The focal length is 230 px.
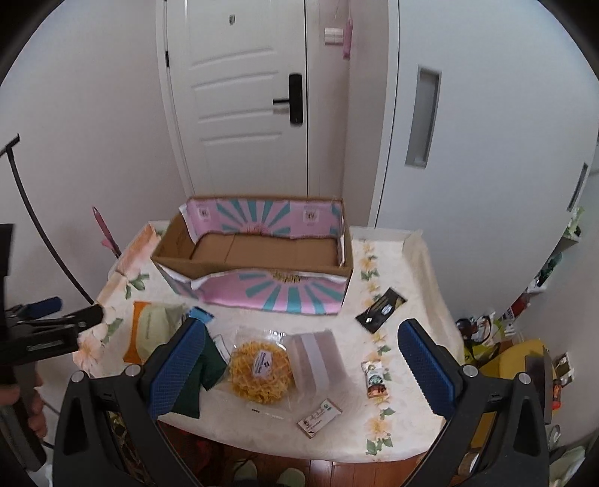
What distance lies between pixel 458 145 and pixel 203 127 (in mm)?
1230

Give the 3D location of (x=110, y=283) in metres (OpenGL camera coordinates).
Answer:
(-0.415, -0.059, -0.373)

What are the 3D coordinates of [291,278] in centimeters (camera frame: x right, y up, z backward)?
(-1.2, -3.0, -30.8)

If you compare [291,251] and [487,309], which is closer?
[291,251]

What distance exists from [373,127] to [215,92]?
979mm

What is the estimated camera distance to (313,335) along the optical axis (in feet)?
0.97

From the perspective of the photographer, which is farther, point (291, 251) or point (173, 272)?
point (291, 251)

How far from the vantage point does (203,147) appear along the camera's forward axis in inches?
45.01

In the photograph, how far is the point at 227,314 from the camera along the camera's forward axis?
0.36 meters

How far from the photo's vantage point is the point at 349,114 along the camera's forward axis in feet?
2.71

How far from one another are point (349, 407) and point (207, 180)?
1.40 m

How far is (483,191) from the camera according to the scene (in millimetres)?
381

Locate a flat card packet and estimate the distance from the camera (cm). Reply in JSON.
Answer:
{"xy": [320, 417], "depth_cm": 23.6}

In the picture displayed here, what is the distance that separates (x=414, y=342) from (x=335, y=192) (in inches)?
50.67

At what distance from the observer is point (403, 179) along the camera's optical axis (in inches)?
15.77

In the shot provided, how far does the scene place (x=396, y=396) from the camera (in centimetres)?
25.3

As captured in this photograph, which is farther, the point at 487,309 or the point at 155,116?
the point at 155,116

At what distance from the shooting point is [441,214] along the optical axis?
0.44 meters
